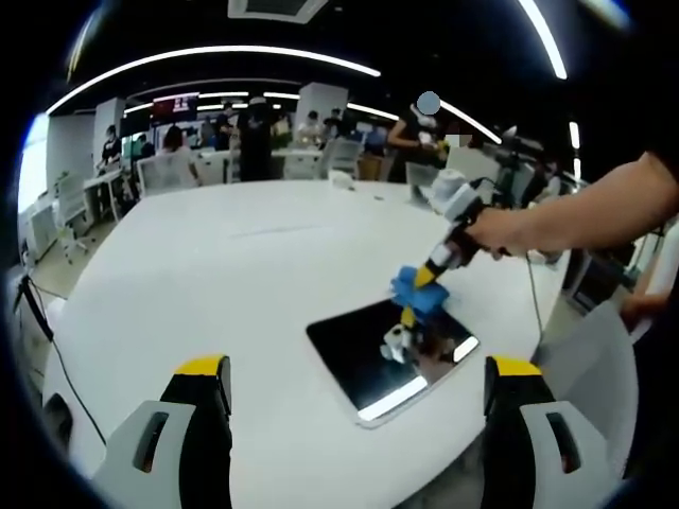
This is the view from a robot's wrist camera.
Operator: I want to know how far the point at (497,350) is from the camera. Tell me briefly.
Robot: Roughly 290 millimeters from the viewpoint.
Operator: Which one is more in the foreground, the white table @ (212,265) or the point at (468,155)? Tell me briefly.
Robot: It looks like the white table @ (212,265) is nearer.
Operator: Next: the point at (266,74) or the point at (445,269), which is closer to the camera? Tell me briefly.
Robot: It's the point at (445,269).
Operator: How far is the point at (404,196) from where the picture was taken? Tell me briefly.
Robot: Around 1156 millimeters.
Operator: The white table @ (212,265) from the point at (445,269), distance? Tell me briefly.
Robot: That's roughly 426 millimeters.
